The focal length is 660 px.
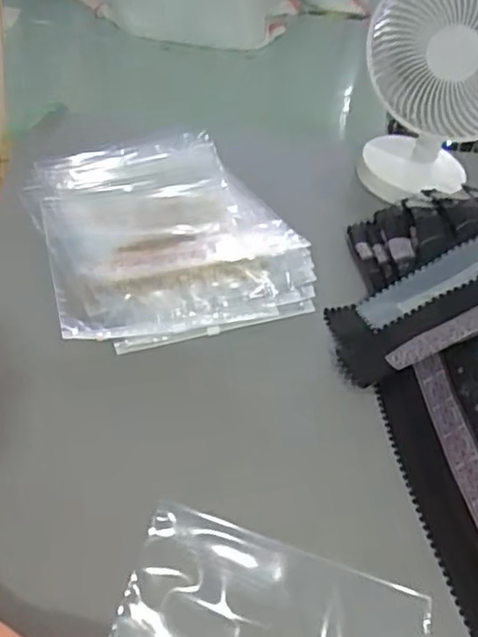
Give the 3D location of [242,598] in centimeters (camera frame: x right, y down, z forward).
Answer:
(0.1, 19.1, 45.5)

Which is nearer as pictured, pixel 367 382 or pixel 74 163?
pixel 367 382

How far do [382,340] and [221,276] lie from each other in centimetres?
16.0

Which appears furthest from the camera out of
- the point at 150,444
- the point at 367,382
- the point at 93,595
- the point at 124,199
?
the point at 124,199

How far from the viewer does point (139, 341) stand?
0.576 metres

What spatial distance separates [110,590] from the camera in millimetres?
435

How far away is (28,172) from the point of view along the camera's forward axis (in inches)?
27.95

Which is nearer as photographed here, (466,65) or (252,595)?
(252,595)

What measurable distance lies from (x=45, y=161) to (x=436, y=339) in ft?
1.457

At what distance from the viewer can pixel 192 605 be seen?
17.51 inches

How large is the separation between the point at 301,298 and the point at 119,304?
175 millimetres

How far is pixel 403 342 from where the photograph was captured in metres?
0.598

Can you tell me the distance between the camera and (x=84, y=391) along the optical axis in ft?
1.741

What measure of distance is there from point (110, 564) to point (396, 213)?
464mm

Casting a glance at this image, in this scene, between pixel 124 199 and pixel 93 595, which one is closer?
pixel 93 595

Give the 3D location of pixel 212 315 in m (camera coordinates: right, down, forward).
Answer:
(-0.026, -0.003, 0.609)

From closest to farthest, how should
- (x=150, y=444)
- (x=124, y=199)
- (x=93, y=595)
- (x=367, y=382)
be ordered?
(x=93, y=595) → (x=150, y=444) → (x=367, y=382) → (x=124, y=199)

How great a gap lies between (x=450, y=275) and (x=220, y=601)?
35.7 cm

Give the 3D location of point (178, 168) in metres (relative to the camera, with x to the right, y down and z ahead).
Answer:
(-0.071, -0.173, 0.756)

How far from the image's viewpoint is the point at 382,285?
2.210ft

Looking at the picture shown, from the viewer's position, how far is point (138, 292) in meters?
0.612

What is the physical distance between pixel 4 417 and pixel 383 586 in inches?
11.95

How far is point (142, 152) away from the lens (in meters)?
0.756
